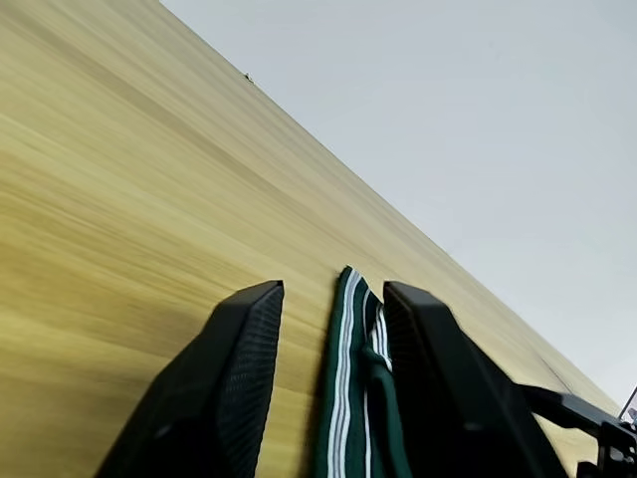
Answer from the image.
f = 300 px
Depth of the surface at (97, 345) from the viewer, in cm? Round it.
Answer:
10
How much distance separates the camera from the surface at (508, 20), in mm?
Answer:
465
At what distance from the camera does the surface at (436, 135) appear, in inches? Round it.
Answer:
22
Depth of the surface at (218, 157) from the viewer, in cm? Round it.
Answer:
25
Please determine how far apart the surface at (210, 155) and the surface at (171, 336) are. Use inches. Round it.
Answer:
7
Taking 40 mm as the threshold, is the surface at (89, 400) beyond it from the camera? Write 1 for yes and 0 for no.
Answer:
1
